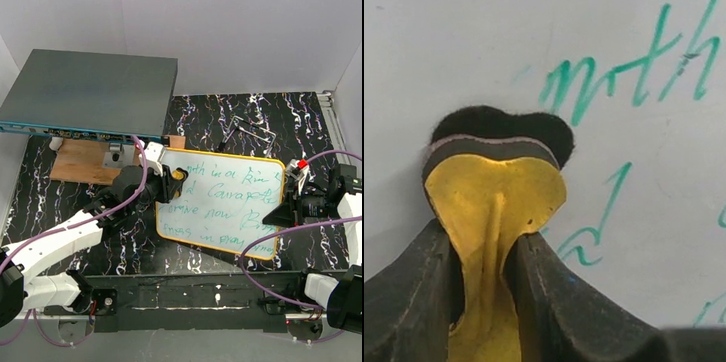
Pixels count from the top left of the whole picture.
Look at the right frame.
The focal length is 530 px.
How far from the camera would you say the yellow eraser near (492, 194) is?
The depth is 0.130 m.

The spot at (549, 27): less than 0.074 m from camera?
No

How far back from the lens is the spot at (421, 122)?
About 0.128 m.

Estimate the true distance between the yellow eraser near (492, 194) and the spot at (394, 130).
Straight line: 0.029 m.

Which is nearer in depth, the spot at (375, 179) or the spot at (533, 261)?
Should be the spot at (533, 261).

